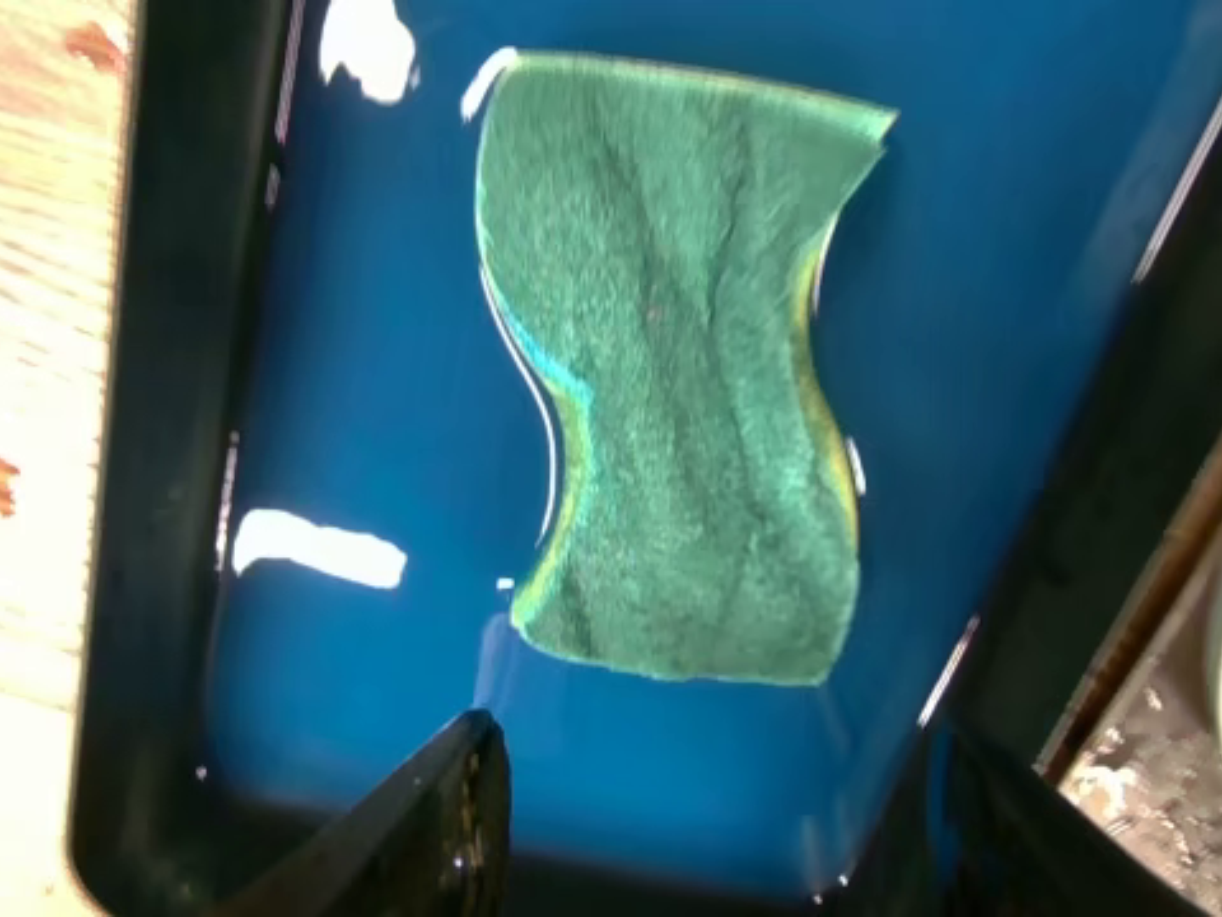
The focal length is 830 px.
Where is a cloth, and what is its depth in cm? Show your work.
Position in the image: (681, 383)
Edge pixels: (643, 676), (689, 69)
Apparent span = sqrt((689 - 643)^2 + (676 - 69)^2) = 609 px
Actual span: about 11.5 cm
Depth = focal length * actual span / apparent span = 830 * 11.5 / 609 = 15.7 cm
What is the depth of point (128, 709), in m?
0.168
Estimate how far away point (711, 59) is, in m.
0.157
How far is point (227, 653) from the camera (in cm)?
19.7
